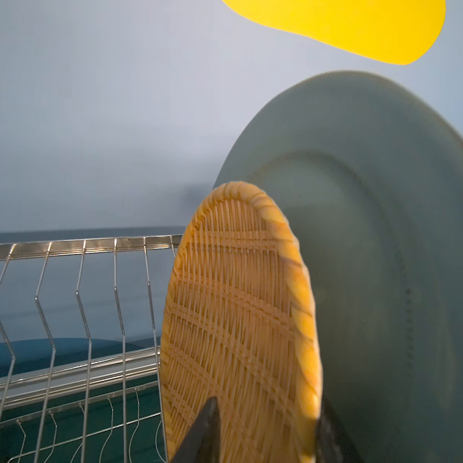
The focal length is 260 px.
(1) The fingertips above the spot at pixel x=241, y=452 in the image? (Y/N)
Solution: Y
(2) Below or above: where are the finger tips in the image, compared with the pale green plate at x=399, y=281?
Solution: below
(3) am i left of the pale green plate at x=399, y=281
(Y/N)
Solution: Y
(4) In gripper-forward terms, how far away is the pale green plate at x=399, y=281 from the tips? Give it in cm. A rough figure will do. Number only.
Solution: 1
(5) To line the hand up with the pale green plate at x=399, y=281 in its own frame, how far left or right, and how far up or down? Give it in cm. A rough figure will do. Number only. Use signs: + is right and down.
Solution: [5, -4]
